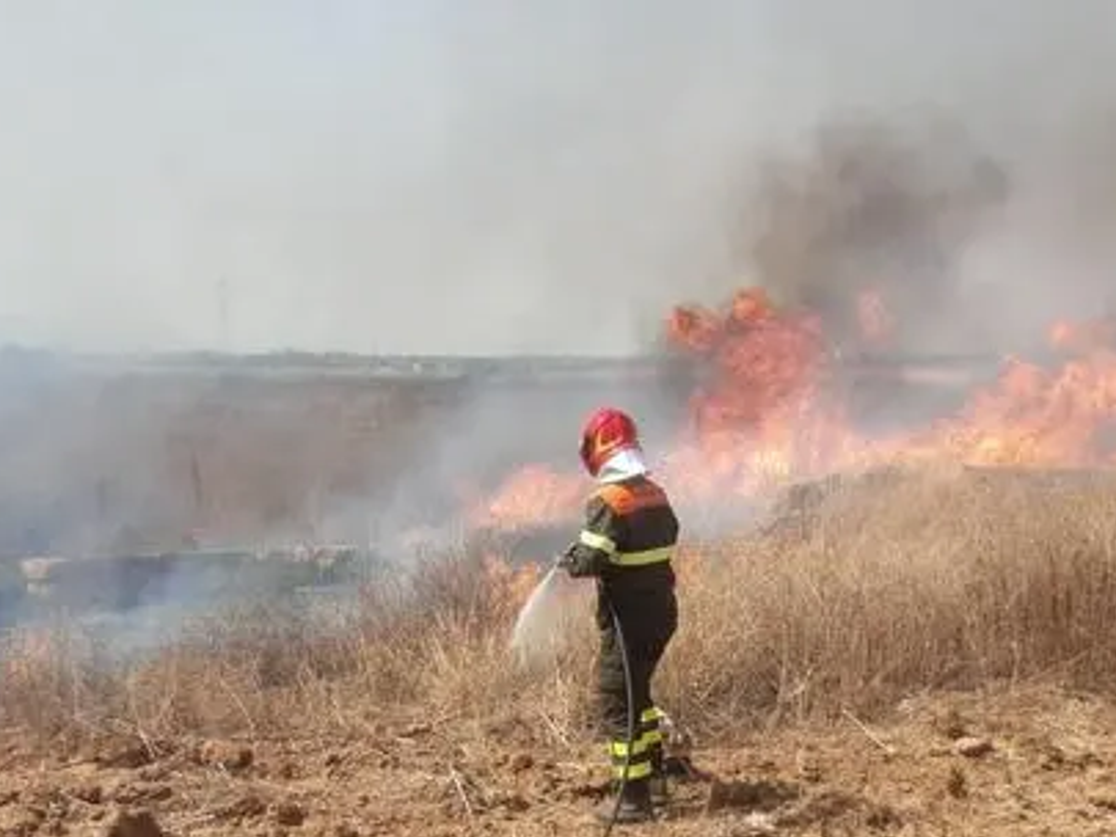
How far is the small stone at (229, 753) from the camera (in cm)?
559.0
